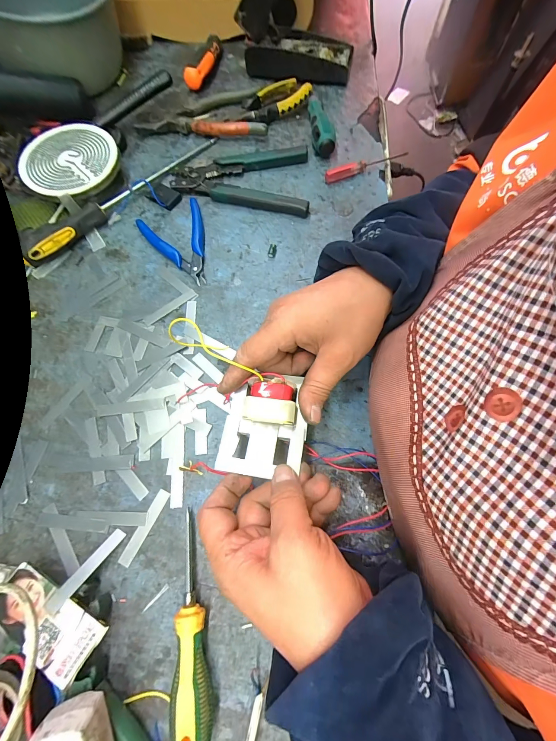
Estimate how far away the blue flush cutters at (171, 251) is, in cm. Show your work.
Edges: (196, 199), (196, 283)
True size across the line of sight ≈ 10.3 cm
Size in the image = 283 - 199 = 84 px
Focal length ≈ 310 px
Depth = focal length · true size / size in the image = 310 · 10.3 / 84 = 38.0 cm
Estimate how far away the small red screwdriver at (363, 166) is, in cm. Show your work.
Edges: (324, 179), (407, 152)
True size across the line of sight ≈ 11.7 cm
Size in the image = √((407 - 324)² + (179 - 152)²) = 87 px
Depth = focal length · true size / size in the image = 310 · 11.7 / 87 = 41.7 cm
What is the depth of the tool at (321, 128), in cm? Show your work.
Edges: (315, 96), (324, 159)
True size across the line of sight ≈ 8.9 cm
Size in the image = √((324 - 315)² + (159 - 96)²) = 64 px
Depth = focal length · true size / size in the image = 310 · 8.9 / 64 = 43.1 cm
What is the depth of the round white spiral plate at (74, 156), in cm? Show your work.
Edges: (18, 160), (119, 160)
True size across the line of sight ≈ 12.8 cm
Size in the image = 119 - 18 = 101 px
Depth = focal length · true size / size in the image = 310 · 12.8 / 101 = 39.3 cm
